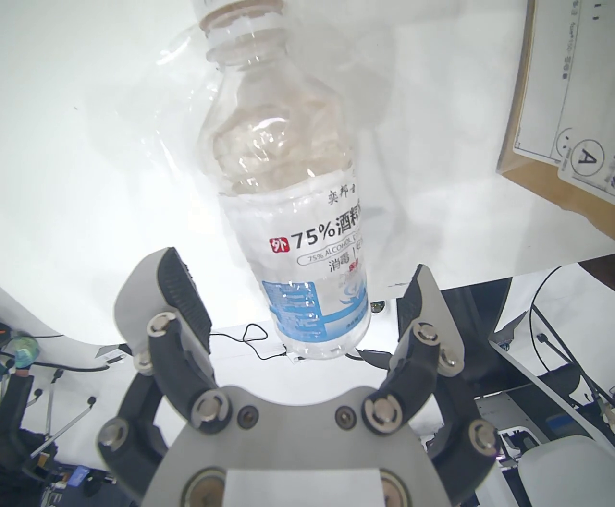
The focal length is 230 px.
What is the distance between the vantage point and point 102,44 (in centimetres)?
9.4

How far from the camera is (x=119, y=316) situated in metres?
0.088

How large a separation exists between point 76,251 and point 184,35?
166 millimetres

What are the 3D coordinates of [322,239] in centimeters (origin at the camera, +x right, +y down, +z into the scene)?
(1.0, -0.7, 9.3)

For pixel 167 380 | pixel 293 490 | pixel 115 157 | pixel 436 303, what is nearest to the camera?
pixel 293 490

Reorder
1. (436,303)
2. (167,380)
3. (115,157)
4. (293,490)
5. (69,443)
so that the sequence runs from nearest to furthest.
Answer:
1. (293,490)
2. (167,380)
3. (436,303)
4. (115,157)
5. (69,443)

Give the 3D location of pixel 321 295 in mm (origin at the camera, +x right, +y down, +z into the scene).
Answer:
(11, 18, 109)

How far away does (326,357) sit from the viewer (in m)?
0.142

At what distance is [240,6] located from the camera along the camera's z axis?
6.2 cm

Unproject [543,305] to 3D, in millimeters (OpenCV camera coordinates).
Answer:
(1421, 285, 1226)

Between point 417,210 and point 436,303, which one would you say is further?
point 417,210

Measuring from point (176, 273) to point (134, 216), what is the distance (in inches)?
2.98

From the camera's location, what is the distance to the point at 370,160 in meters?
0.134

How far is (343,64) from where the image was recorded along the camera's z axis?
0.105 metres

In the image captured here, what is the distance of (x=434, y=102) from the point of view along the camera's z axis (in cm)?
11.6

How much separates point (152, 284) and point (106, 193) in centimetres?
9.2

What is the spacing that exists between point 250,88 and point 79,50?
0.324 ft

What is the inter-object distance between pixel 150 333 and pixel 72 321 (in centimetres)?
22.5

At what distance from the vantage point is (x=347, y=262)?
10.6cm

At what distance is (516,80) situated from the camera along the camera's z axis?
0.109m

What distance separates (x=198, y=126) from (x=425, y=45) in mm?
119

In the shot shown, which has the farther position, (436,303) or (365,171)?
(365,171)

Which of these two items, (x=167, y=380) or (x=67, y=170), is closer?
(x=167, y=380)
